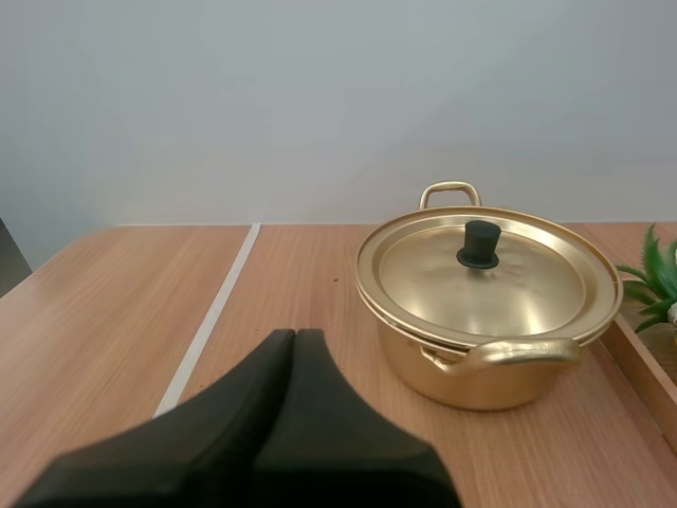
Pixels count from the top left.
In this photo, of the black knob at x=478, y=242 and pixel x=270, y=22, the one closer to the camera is the black knob at x=478, y=242.
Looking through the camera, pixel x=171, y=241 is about nineteen inches away.
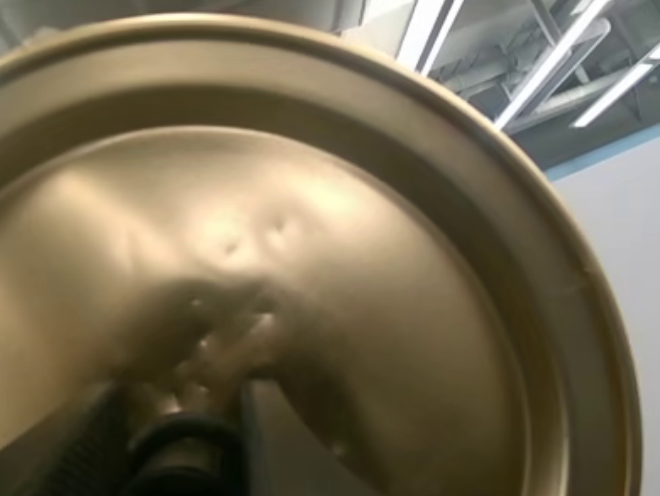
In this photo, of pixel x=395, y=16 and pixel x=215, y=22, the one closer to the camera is pixel x=215, y=22.
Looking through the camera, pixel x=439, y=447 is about six inches away.
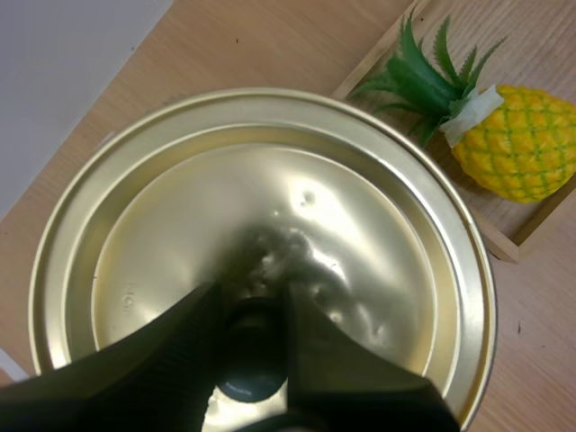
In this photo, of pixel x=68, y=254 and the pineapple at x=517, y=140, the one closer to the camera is pixel x=68, y=254.
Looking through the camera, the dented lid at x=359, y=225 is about five inches away.
